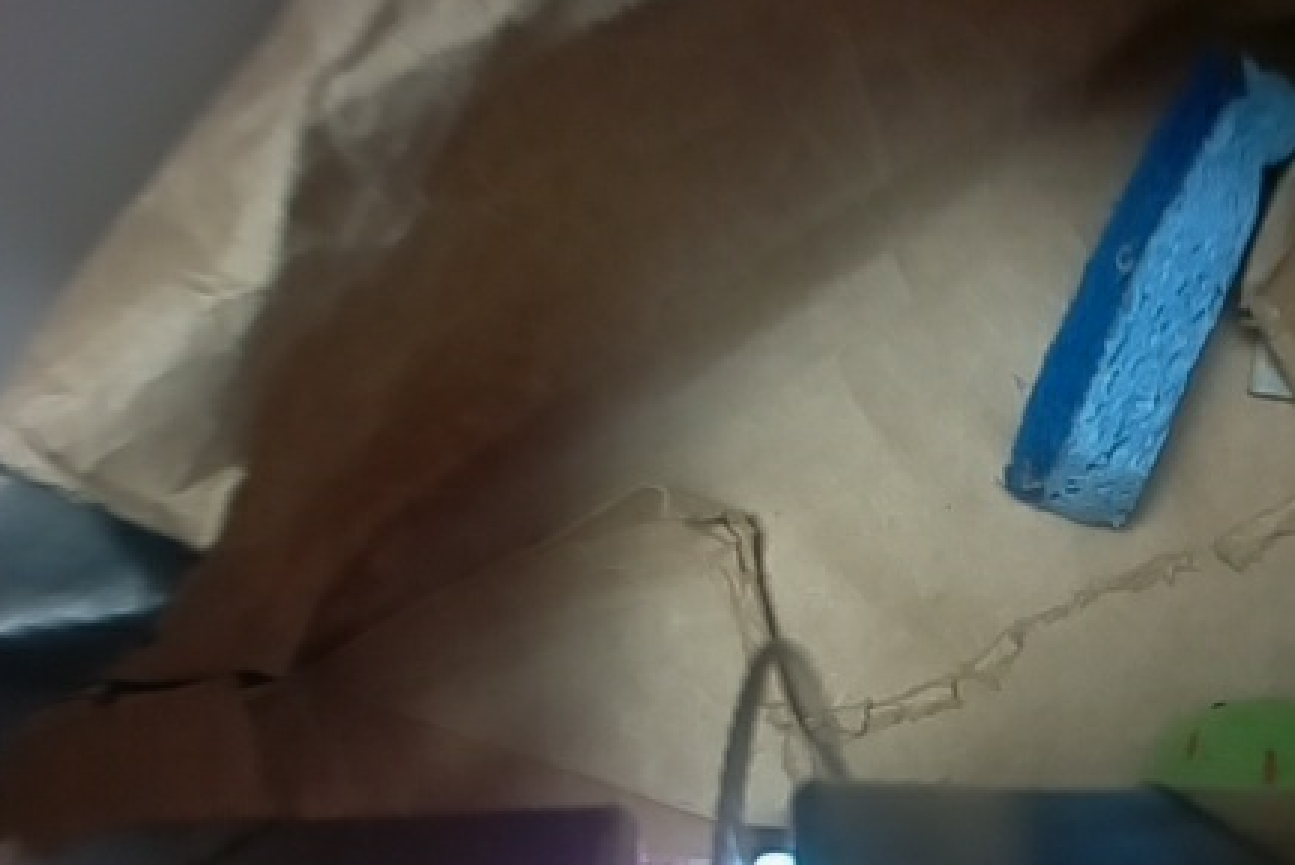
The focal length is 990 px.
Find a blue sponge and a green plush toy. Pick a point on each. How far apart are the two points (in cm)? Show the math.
Blue sponge: at (1161, 288), depth ≈ 14.6 cm
Green plush toy: at (1287, 758), depth ≈ 15.9 cm
Difference in the image plane ≈ 8.0 cm
Depth difference = 15.9 - 14.6 = 1.3 cm
Total distance = √(difference in the image plane² + depth difference²) = √(8.0² + 1.3²) = 8.1 cm
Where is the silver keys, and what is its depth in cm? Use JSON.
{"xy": [734, 776], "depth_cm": 17.8}
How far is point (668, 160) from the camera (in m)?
0.162
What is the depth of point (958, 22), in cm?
16.1
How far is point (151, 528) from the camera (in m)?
0.100
